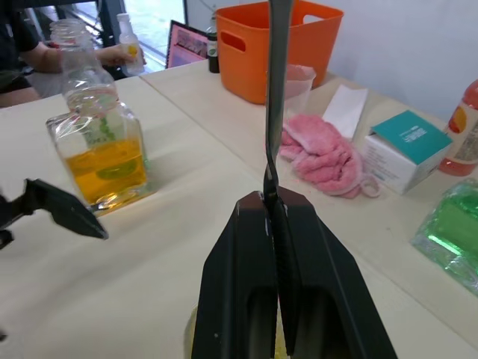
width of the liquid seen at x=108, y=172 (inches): 3
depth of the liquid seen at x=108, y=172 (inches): 13
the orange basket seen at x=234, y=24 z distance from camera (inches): 21
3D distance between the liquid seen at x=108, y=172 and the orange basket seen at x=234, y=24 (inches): 14
